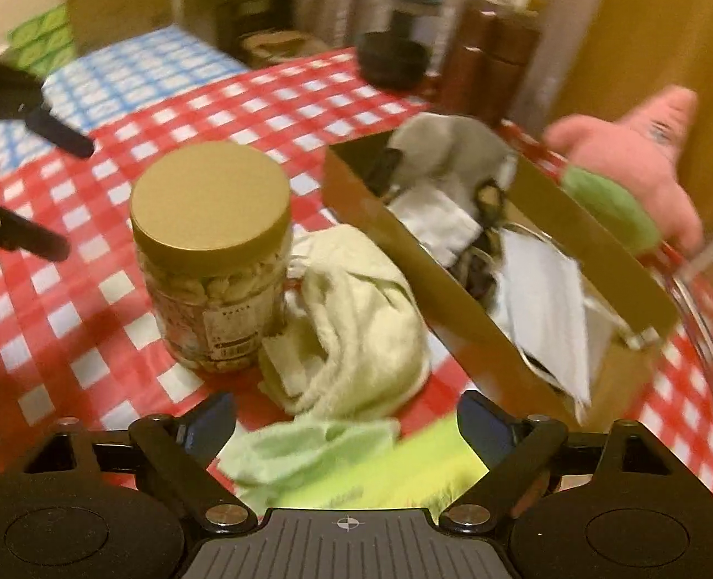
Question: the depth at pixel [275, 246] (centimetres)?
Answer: 21.2 centimetres

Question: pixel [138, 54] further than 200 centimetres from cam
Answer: No

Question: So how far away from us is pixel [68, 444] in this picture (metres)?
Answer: 0.069 metres

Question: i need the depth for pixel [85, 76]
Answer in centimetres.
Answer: 102.7 centimetres

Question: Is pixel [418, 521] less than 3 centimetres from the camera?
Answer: No

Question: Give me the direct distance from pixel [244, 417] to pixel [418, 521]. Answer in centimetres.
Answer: 23.0 centimetres

